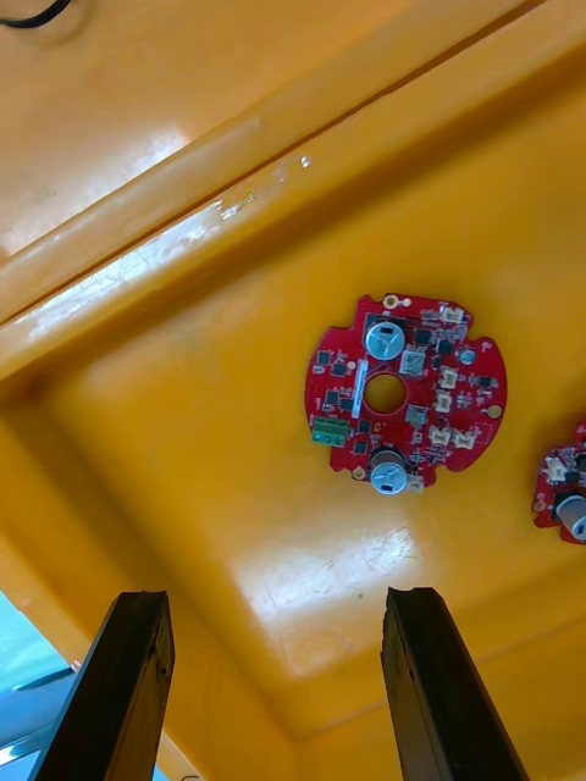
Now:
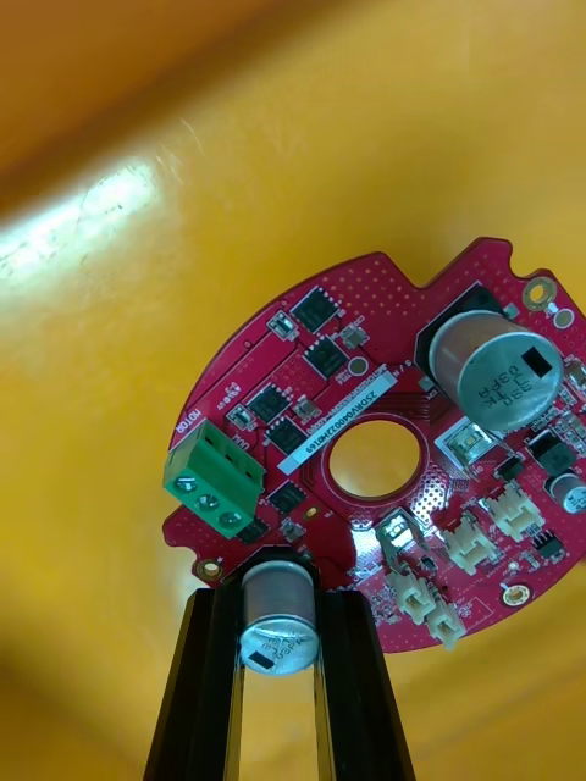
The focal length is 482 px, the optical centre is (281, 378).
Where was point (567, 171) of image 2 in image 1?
[542, 275]
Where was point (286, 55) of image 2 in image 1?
[369, 213]
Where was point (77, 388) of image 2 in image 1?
[235, 395]
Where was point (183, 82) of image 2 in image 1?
[312, 228]
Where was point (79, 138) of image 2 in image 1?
[253, 257]
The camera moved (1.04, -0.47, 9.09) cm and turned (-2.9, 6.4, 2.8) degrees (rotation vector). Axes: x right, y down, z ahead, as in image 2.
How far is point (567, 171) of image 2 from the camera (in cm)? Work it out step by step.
Same point in image 1: (542, 275)
Lens distortion: small
Without the rotation = (542, 275) rotated by (2.9, -6.4, -2.8) degrees = (473, 244)
Shift in x = 473 − 567 = -94 px
Pixels from centre = 473 − 281 = 192 px
Depth = (focal length × move right − pixels from centre × move ahead) / shift = (482 × 1.04 − 192 × 9.09) / (-94) = (501.28 − 1745.28) / (-94) = -1244 / (-94) = 13.2 cm
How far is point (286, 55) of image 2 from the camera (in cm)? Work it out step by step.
Same point in image 1: (369, 213)
Lens distortion: small
Without the rotation = (369, 213) rotated by (2.9, -6.4, -2.8) degrees = (307, 185)
Shift in y = 185 − 55 = 130 px
Pixels from centre = 185 − 378 = -193 px
Depth = (focal length × move down − pixels from centre × move ahead) / shift = (482 × (-0.47) − (-193) × 9.09) / 130 = (-226.54 − (-1754.37)) / 130 = 1527.83 / 130 = 11.8 cm
